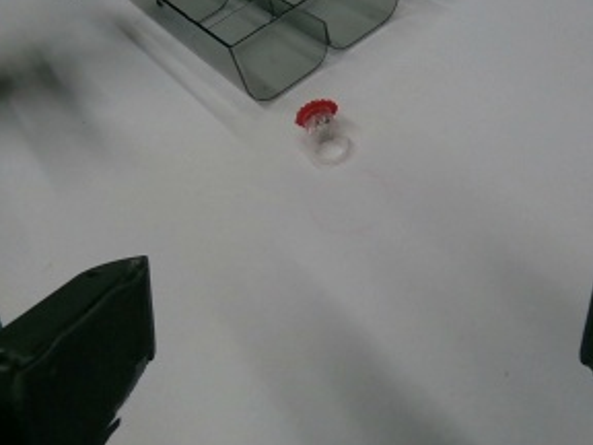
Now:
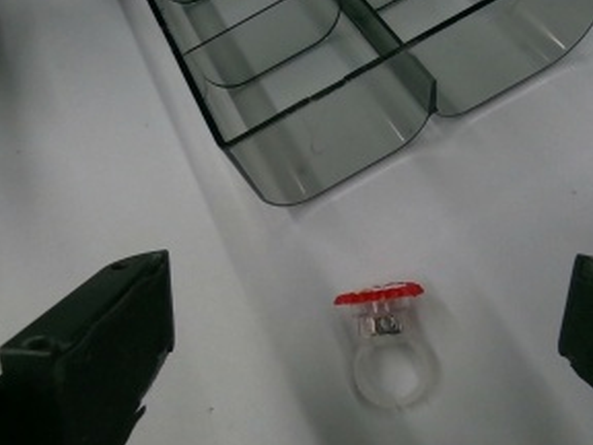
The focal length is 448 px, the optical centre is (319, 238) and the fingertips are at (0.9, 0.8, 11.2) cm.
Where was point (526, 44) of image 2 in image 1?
[363, 10]
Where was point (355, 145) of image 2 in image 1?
[291, 60]
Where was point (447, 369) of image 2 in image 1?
[358, 144]
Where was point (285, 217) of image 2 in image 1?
[259, 108]
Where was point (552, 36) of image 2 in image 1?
[379, 5]
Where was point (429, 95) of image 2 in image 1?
[324, 32]
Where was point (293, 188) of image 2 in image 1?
[262, 89]
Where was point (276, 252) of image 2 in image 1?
[259, 124]
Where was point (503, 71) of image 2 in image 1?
[358, 24]
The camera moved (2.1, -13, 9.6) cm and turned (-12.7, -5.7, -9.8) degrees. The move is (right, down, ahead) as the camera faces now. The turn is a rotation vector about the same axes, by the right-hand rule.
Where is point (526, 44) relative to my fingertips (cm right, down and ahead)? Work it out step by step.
Same point in image 1: (363, 10)
Lens distortion: small
With the camera's turn undone = (363, 10) rotated by (12.7, 5.7, 9.8) degrees = (474, -122)
Shift in y = -122 − 44 = -166 px
Pixels from centre = -122 − 238 = -360 px
Depth = (focal length × move down − pixels from centre × move ahead) ÷ shift = (448 × (-13) − (-360) × 9.6) ÷ (-166) = (-5824 − (-3456)) ÷ (-166) = -2368 ÷ (-166) = 14.3 cm
Right of the camera = (x − centre x) × depth ÷ focal length = (526 − 319) × 14.3 ÷ 448 = 6.6 cm
Down from the camera = (y − centre y) × depth ÷ focal length = (44 − 238) × 14.3 ÷ 448 = -6.2 cm
Offset = (right, down, depth) − fingertips = (6.6, -6.2, 14.3) − (0.9, 0.8, 11.2) = (5.7, -7.0, 3.1) cm
Between the fingers? no
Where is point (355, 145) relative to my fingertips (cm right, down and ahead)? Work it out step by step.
Same point in image 1: (291, 60)
Lens distortion: small
With the camera's turn undone = (291, 60) rotated by (12.7, 5.7, 9.8) degrees = (379, -67)
Shift in y = -67 − 145 = -212 px
Pixels from centre = -67 − 238 = -305 px
Depth = (focal length × move down − pixels from centre × move ahead) ÷ shift = (448 × (-13) − (-305) × 9.6) ÷ (-212) = (-5824 − (-2928)) ÷ (-212) = -2896 ÷ (-212) = 13.7 cm
Right of the camera = (x − centre x) × depth ÷ focal length = (355 − 319) × 13.7 ÷ 448 = 1.1 cm
Down from the camera = (y − centre y) × depth ÷ focal length = (145 − 238) × 13.7 ÷ 448 = -2.8 cm
Offset = (right, down, depth) − fingertips = (1.1, -2.8, 13.7) − (0.9, 0.8, 11.2) = (0.2, -3.6, 2.5) cm
Between the fingers? no
